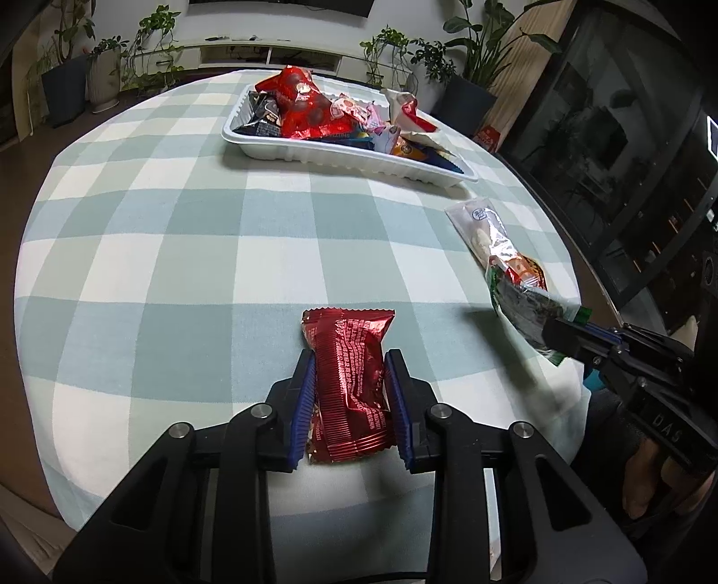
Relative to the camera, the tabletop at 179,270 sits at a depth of 150 mm.
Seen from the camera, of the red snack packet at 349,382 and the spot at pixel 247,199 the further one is the spot at pixel 247,199.
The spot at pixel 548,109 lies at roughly 1889 mm from the camera.
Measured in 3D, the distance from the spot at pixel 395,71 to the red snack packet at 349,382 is 2410 mm.
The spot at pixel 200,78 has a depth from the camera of 1385 mm.
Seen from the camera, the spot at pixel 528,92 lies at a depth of 1725 mm.
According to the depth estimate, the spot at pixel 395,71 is 1694 mm from the camera.
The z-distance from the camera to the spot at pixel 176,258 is 154 mm.
